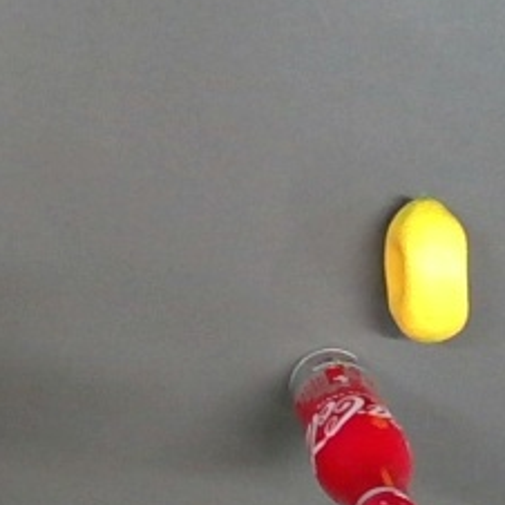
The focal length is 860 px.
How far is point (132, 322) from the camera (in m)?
0.552
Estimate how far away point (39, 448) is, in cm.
57.6
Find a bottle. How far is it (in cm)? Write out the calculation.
Pixel: (358, 456)
Edge pixels: (315, 478), (405, 433)
Size in the image = √((405 - 315)² + (478 - 433)²) = 101 px
Real size ≈ 5.3 cm
Depth = focal length × real size / size in the image = 860 × 5.3 / 101 = 45.1 cm
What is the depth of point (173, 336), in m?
0.553
